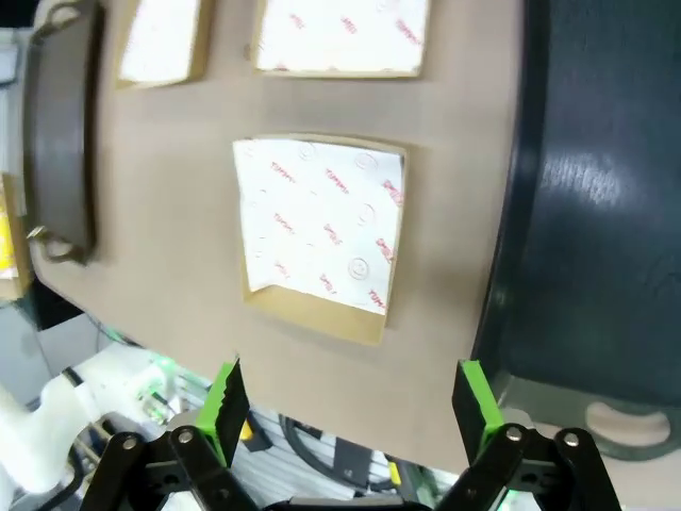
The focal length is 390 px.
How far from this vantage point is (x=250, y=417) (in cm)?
63.1

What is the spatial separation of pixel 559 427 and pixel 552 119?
0.218m

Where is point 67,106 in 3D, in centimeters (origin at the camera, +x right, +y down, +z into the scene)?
(-40.5, -23.3, 43.4)

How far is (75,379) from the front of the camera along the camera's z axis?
576 mm

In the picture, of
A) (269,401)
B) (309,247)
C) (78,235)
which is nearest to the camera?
(309,247)

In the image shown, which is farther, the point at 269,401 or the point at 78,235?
the point at 78,235

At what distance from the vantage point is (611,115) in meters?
0.188

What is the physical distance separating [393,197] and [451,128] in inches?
2.57

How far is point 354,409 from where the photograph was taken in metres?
0.346

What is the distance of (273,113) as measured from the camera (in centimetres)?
29.8

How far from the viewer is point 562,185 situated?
21.6cm

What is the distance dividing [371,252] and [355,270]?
0.021 meters

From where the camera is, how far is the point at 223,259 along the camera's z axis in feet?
1.192

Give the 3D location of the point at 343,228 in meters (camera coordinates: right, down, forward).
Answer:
(0.001, -0.028, 0.299)

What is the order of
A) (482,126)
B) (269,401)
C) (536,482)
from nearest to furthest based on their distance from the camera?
(536,482) < (482,126) < (269,401)

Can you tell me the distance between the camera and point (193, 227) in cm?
37.1

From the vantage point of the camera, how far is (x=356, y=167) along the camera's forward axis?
0.895 feet

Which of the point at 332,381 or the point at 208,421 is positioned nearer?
the point at 208,421

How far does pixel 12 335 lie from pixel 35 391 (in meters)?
0.701

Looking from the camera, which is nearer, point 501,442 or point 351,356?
point 501,442

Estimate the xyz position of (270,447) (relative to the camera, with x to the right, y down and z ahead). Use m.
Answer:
(-0.127, 0.329, 0.634)

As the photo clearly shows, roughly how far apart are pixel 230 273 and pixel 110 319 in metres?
0.287

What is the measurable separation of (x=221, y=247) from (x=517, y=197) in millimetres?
267
